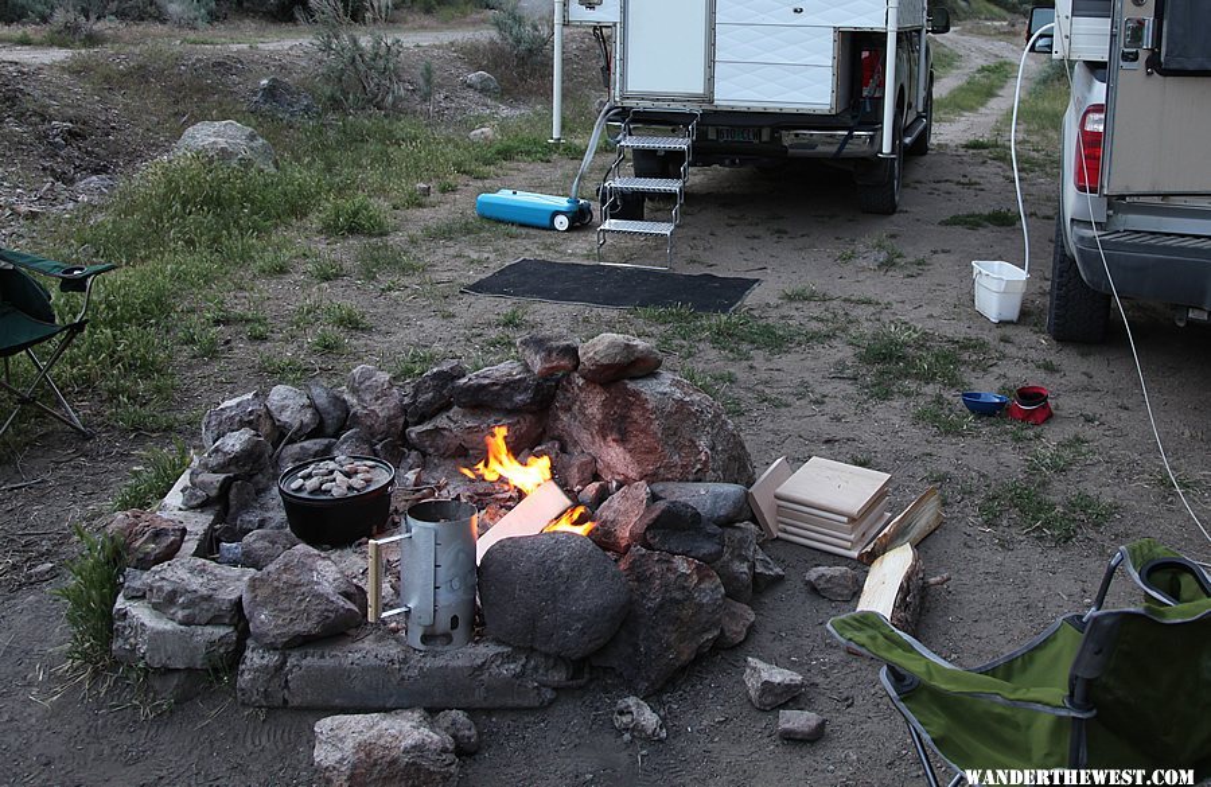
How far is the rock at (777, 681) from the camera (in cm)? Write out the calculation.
Edges: (743, 682), (805, 682)
True size: about 17.5 cm
Size in pixels = 805 - 743 = 62 px
Focal length: about 1200 px
Depth = focal length * true size / size in pixels = 1200 * 17.5 / 62 = 338.7 cm
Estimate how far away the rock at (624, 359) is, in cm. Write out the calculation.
Edges: (576, 370), (661, 353)
True size: about 30.0 cm
Size in pixels = sqrt((661 - 576)^2 + (370 - 353)^2) = 87 px
Depth = focal length * true size / size in pixels = 1200 * 30.0 / 87 = 413.8 cm
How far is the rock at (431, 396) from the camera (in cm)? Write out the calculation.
Edges: (404, 412), (466, 370)
True size: about 28.5 cm
Size in pixels = sqrt((466 - 404)^2 + (412 - 370)^2) = 75 px
Depth = focal length * true size / size in pixels = 1200 * 28.5 / 75 = 456.0 cm
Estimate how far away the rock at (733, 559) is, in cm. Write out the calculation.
Edges: (740, 525), (732, 598)
True size: about 23.4 cm
Size in pixels = sqrt((740 - 732)^2 + (598 - 525)^2) = 73 px
Depth = focal length * true size / size in pixels = 1200 * 23.4 / 73 = 384.7 cm
